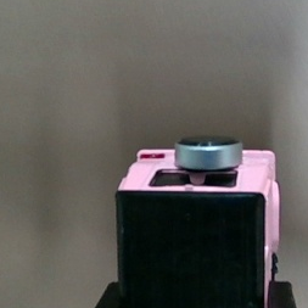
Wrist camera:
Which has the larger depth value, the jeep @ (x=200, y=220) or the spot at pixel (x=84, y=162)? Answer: The spot at pixel (x=84, y=162)
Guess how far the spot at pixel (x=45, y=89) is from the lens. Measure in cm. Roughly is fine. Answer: ~20 cm
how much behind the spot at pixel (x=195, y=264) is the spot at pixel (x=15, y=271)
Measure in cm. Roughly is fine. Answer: ~9 cm
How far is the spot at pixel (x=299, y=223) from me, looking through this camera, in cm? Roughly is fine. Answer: ~18 cm
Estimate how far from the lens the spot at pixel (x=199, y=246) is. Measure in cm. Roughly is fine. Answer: ~13 cm
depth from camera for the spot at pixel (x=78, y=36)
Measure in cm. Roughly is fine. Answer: ~19 cm
